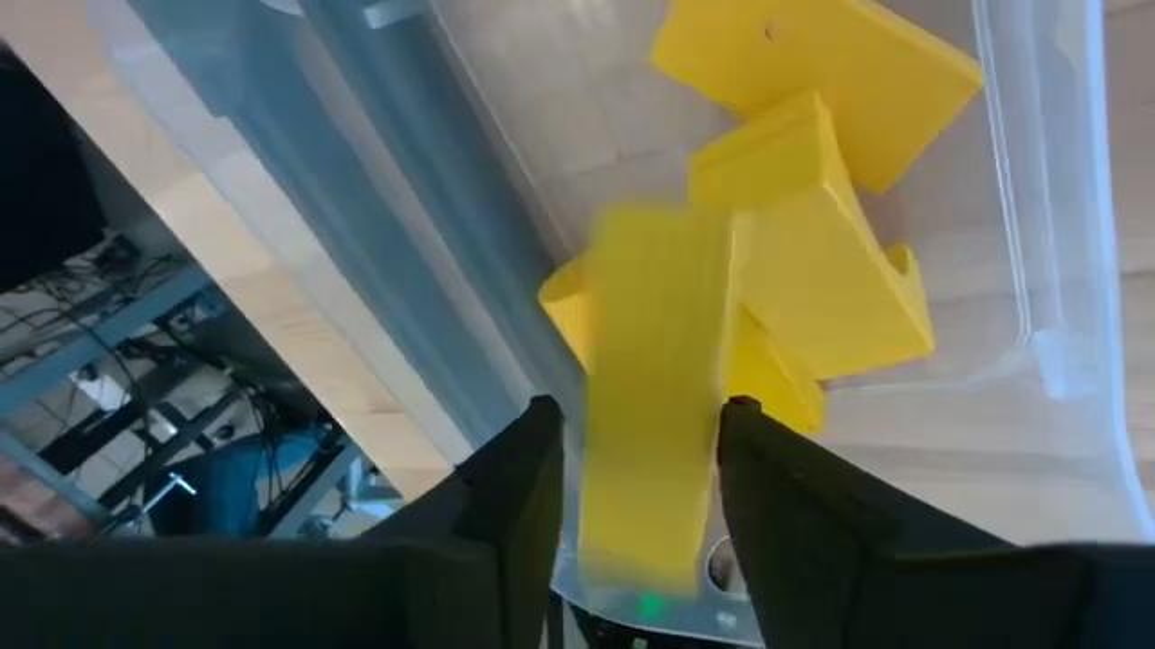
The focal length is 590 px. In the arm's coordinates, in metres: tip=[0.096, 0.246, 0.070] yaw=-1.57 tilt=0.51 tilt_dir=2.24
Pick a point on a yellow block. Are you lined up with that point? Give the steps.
Yellow block: pixel (652, 399)
Going straight down, the gripper lands at: (636, 432)
Gap right in the image ≈ 0.002 m
Gap up in the image ≈ 0.010 m
Image right, in the arm's axes = (cos(yaw), sin(yaw)) = (cos(-1.57), sin(-1.57)) = (0.001, -1.000)
Image up, in the arm's axes = (-sin(yaw), cos(yaw)) = (1.000, 0.001)
Move = gap right × image right + gap up × image up = 0.002 × (0.001, -1.000) + 0.010 × (1.000, 0.001) = (0.010, -0.002) m
New position = tip + move = (0.096, 0.246) + (0.010, -0.002) = (0.106, 0.244) m
Length of the move = √(0.010² + (-0.002)²) = 0.010 m
Lined up (within 0.02 m)? 0.010 < 0.02, so yes
